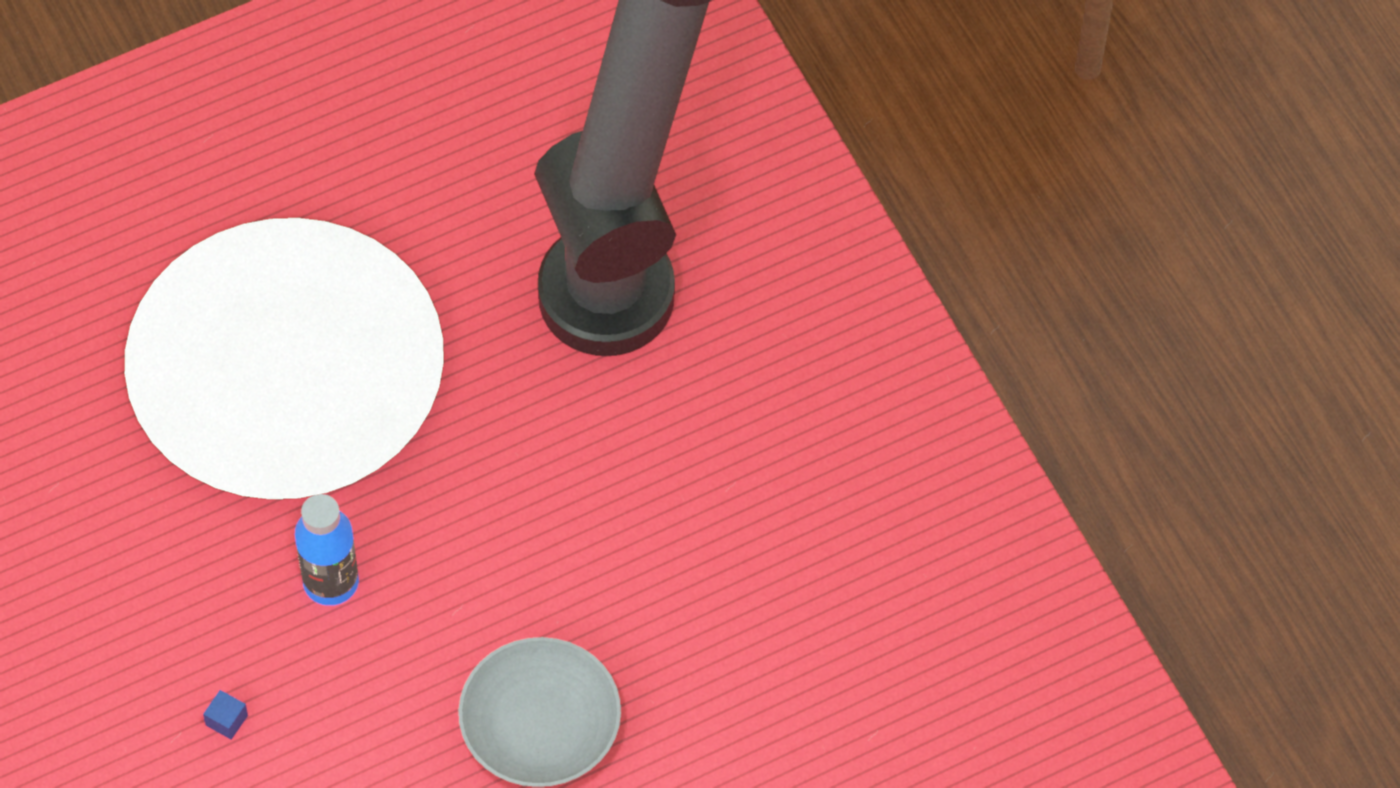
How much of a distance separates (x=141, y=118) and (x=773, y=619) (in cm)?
73.0

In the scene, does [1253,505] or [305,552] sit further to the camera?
[1253,505]

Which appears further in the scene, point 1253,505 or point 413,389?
point 1253,505

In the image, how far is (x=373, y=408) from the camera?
141.49 inches

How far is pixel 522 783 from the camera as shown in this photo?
3415 mm

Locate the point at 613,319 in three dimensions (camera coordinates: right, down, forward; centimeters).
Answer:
(-7.3, -6.3, 360.5)

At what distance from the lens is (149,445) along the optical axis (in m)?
3.583

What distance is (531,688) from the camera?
348.0cm

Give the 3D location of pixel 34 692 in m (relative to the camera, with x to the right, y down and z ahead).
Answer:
(-0.544, 0.244, 3.478)

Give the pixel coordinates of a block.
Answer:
(225, 714)

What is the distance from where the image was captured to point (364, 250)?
11.992 ft

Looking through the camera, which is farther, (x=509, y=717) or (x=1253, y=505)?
(x=1253, y=505)

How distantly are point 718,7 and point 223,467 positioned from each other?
24.62 inches

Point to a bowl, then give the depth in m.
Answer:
(539,711), 3.471 m

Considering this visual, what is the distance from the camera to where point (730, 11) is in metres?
3.790

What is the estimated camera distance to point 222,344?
11.890 ft

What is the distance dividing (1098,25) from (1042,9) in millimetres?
148

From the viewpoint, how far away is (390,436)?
140.69 inches

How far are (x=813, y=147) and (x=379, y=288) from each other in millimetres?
403
